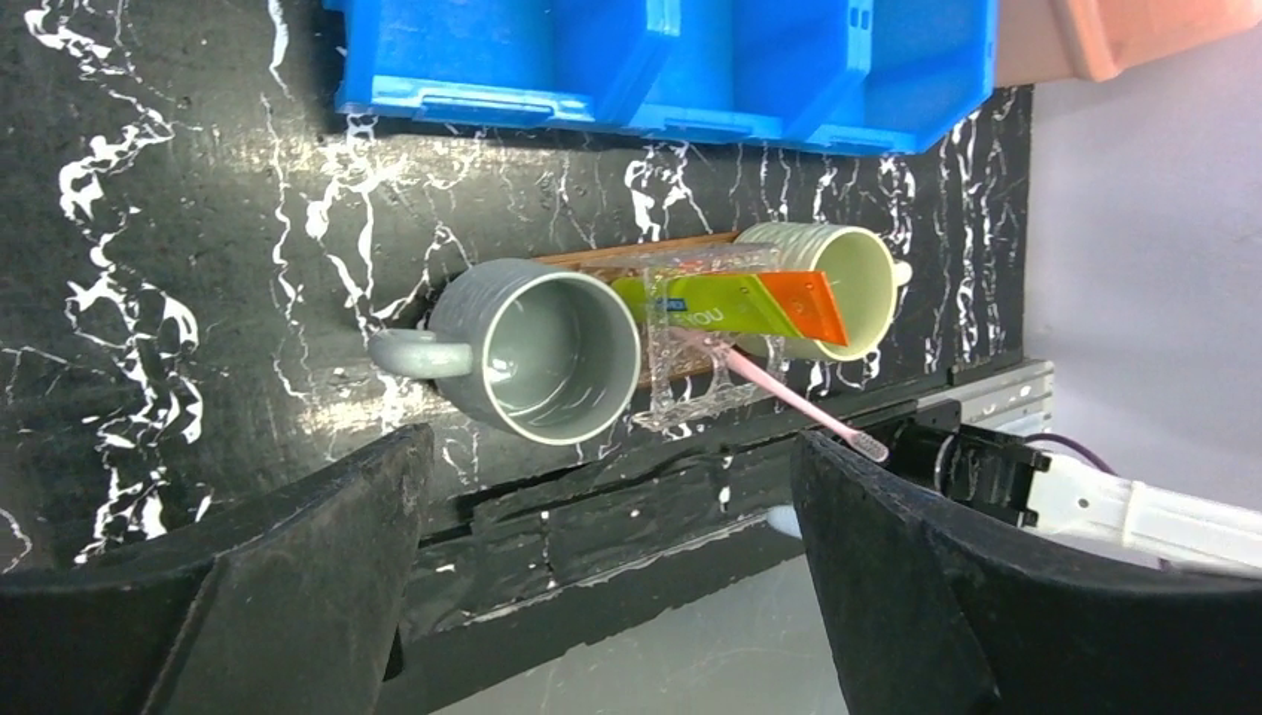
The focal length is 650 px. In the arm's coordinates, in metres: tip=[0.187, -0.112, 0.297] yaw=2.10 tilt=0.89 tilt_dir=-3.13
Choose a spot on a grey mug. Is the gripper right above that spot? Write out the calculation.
Grey mug: at (527, 346)
Where the gripper would land: (411, 357)
Gap right in the image ≈ 0.095 m
Gap up in the image ≈ -0.007 m
Image right, in the arm's axes = (cos(yaw), sin(yaw)) = (cos(2.10), sin(2.10)) = (-0.505, 0.863)
Image up, in the arm's axes = (-sin(yaw), cos(yaw)) = (-0.863, -0.505)
Move = gap right * image right + gap up * image up = 0.095 * (-0.505, 0.863) + (-0.007) * (-0.863, -0.505) = (-0.042, 0.086) m
New position = tip + move = (0.187, -0.112) + (-0.042, 0.086) = (0.145, -0.026) m
Distance to move = sqrt((-0.042)^2 + 0.086^2) = 0.096 m
Lined up (within 0.02 m)? 0.096 >= 0.02, so no
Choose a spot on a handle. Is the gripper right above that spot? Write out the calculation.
Handle: at (410, 353)
Where the gripper would land: (411, 357)
Gap right in the image ≈ 0.000 m
Gap up in the image ≈ 0.001 m
Image right, in the arm's axes = (cos(yaw), sin(yaw)) = (cos(2.10), sin(2.10)) = (-0.505, 0.863)
Image up, in the arm's axes = (-sin(yaw), cos(yaw)) = (-0.863, -0.505)
Move = gap right * image right + gap up * image up = 0.000 * (-0.505, 0.863) + 0.001 * (-0.863, -0.505) = (-0.001, -0.001) m
New position = tip + move = (0.187, -0.112) + (-0.001, -0.001) = (0.186, -0.113) m
Distance to move = sqrt((-0.001)^2 + (-0.001)^2) = 0.001 m
Lined up (within 0.02 m)? 0.001 < 0.02, so yes
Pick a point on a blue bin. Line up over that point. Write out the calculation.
Blue bin: at (822, 75)
Where the gripper would land: (411, 357)
Gap right in the image ≈ 0.273 m
Gap up in the image ≈ 0.172 m
Image right, in the arm's axes = (cos(yaw), sin(yaw)) = (cos(2.10), sin(2.10)) = (-0.505, 0.863)
Image up, in the arm's axes = (-sin(yaw), cos(yaw)) = (-0.863, -0.505)
Move = gap right * image right + gap up * image up = 0.273 * (-0.505, 0.863) + 0.172 * (-0.863, -0.505) = (-0.286, 0.149) m
New position = tip + move = (0.187, -0.112) + (-0.286, 0.149) = (-0.099, 0.037) m
Distance to move = sqrt((-0.286)^2 + 0.149^2) = 0.322 m
Already lined up (within 0.02 m)? 0.322 >= 0.02, so no
